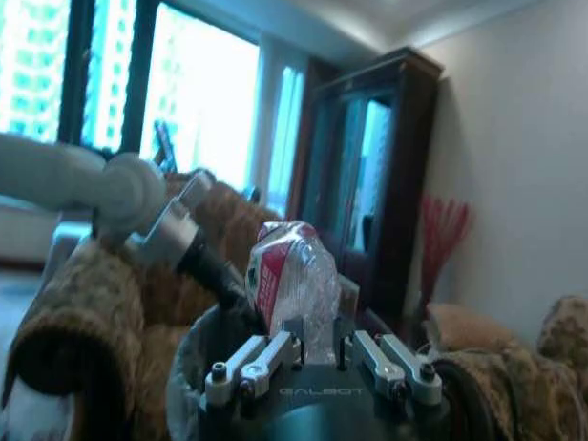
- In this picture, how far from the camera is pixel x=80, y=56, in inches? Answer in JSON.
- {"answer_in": 124}
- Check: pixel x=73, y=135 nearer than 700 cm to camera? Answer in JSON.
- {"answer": true}
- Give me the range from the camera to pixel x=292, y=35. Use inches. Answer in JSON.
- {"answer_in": 133}
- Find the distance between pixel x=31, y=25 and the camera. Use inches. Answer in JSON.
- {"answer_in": 117}
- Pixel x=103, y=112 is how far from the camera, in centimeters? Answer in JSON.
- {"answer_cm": 329}
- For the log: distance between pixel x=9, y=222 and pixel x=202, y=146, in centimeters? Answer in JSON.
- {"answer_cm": 194}
